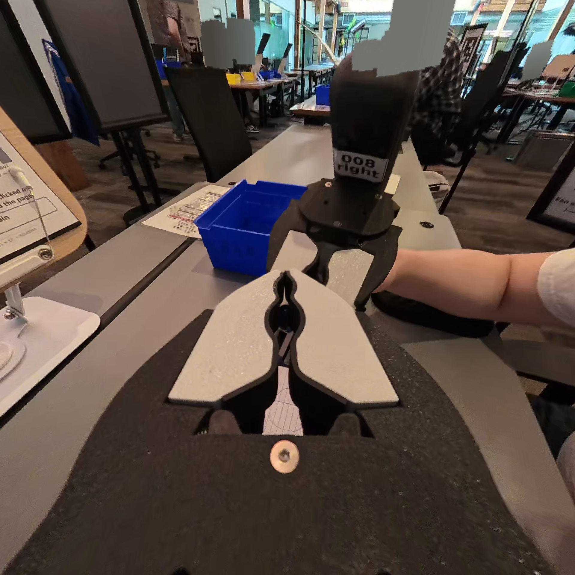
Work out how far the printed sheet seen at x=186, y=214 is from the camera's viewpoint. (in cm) 62.1 centimeters
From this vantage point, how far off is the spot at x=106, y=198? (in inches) 90.2 inches
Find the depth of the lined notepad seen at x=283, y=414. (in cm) 27.6 centimeters
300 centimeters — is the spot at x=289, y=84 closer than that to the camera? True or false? False
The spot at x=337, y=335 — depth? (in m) 0.085 meters
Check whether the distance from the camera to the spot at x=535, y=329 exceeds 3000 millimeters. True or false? False
